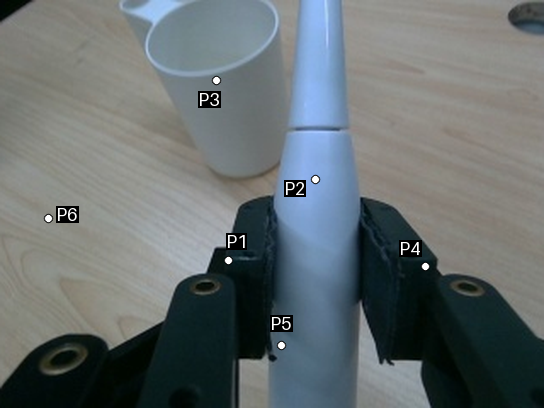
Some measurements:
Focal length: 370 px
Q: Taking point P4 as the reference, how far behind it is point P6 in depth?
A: 8.2in
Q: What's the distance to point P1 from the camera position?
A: 2.9in
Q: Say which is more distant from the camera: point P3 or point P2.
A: point P3
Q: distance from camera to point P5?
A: 3.6in
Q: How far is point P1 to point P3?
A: 5.5in
